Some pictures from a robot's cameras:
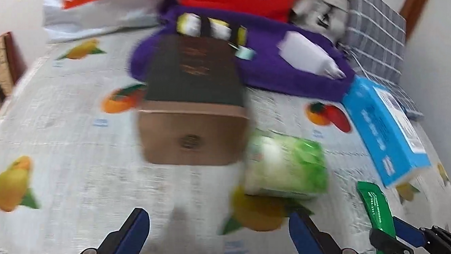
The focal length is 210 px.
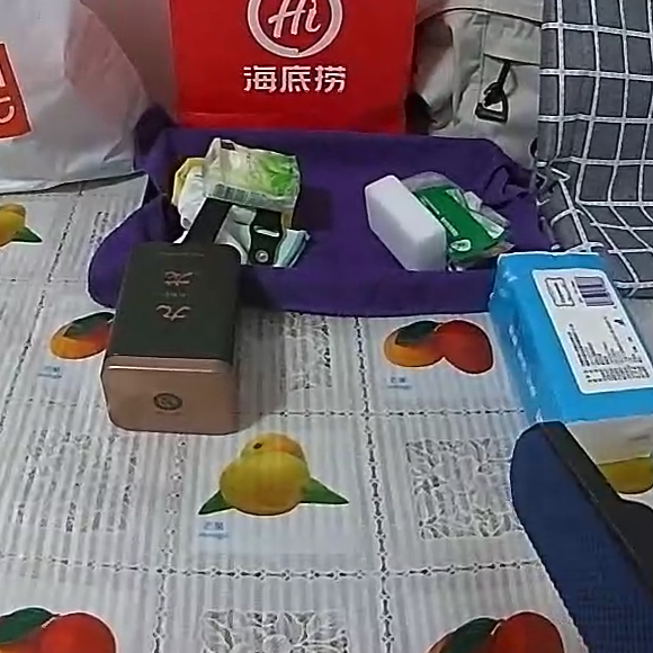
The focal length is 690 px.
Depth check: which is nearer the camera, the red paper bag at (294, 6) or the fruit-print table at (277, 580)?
fruit-print table
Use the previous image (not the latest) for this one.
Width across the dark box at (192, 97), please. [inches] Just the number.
2.7
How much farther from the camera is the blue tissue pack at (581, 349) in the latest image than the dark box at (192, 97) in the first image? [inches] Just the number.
10.9
